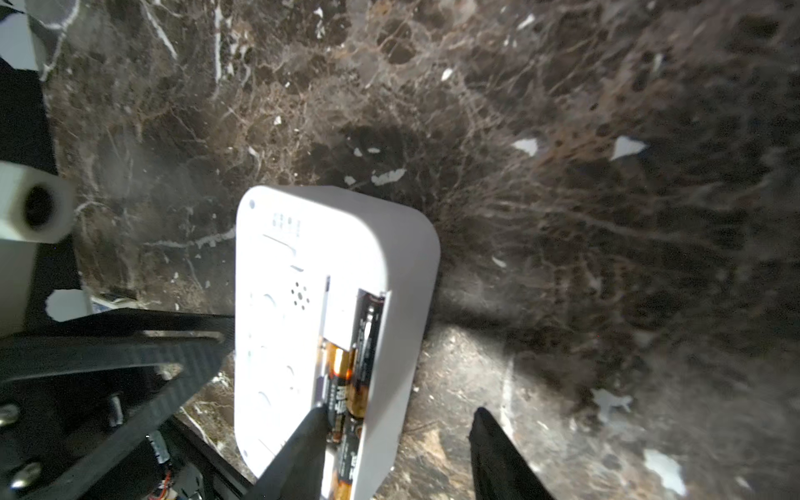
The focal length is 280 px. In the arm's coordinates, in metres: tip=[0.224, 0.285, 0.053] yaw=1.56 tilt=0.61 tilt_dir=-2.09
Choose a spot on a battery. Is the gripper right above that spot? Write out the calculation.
Battery: pixel (371, 313)
Spot straight below the gripper: (444, 360)
Error right in the picture: about -0.008 m
Error up in the picture: about 0.035 m
Picture right, in the arm's axes = (cos(yaw), sin(yaw)) = (cos(1.56), sin(1.56)) = (0.011, 1.000)
Picture up, in the arm's axes = (-sin(yaw), cos(yaw)) = (-1.000, 0.011)
Move = error right * picture right + error up * picture up = -0.008 * (0.011, 1.000) + 0.035 * (-1.000, 0.011) = (-0.035, -0.008) m
Goal = tip + move = (0.224, 0.285) + (-0.035, -0.008) = (0.189, 0.277) m
Length of the move = sqrt((-0.035)^2 + (-0.008)^2) = 0.036 m
Lined up (within 0.02 m)? 0.036 >= 0.02, so no
